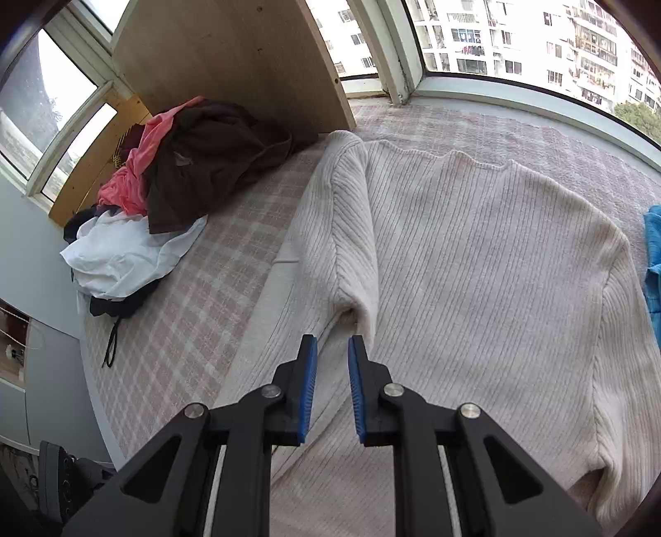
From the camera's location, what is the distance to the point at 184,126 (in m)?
0.240

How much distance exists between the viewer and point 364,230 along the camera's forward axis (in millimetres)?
198

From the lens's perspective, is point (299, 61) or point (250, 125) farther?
point (250, 125)

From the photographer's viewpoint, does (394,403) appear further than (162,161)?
No

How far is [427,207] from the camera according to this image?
0.638ft

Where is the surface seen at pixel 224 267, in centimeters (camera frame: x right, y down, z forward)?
(-12.1, -1.0, 27.5)

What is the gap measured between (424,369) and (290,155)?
30.0cm

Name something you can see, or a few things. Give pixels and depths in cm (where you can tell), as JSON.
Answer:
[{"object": "bed cover", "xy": [198, 314], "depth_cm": 26.3}, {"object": "sweater", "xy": [475, 264], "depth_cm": 15.6}, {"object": "wooden board", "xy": [231, 62]}]

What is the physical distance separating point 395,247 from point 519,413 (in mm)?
149

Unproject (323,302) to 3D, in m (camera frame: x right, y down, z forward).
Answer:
(-0.004, 0.019, 0.180)

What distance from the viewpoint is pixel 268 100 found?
28.3 cm

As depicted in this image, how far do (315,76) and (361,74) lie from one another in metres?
0.122

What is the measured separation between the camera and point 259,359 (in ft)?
0.620

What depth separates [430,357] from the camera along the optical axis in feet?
0.473

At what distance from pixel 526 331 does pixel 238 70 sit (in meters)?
0.423

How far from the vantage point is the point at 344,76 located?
1.052 ft

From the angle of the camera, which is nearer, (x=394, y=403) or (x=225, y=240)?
(x=394, y=403)

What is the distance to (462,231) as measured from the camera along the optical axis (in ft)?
0.560
